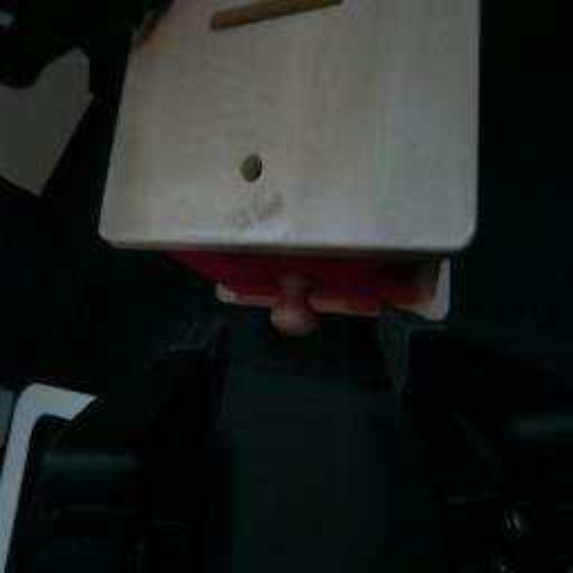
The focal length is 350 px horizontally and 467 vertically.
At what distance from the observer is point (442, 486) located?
10.3 cm

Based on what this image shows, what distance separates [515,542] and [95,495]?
0.09 meters

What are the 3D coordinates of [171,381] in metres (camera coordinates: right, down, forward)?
(-0.031, 0.019, 0.093)

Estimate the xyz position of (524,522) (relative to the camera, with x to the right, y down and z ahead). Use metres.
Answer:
(0.047, 0.036, 0.069)

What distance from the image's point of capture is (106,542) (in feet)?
0.22

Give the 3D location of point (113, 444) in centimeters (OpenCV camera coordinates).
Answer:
(-3.6, 2.5, 7.2)

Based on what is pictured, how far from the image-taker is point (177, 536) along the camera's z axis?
9.8cm

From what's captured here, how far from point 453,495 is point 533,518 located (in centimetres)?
3.5

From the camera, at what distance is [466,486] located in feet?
0.34

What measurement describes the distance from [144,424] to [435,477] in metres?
0.08

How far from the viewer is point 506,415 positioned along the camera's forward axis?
73 millimetres

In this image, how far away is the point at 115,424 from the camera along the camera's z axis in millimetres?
77

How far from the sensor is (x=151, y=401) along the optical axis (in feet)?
0.28

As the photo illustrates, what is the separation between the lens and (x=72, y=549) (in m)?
0.07

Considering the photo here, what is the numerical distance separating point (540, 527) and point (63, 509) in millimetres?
93

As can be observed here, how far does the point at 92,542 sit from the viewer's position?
66 millimetres
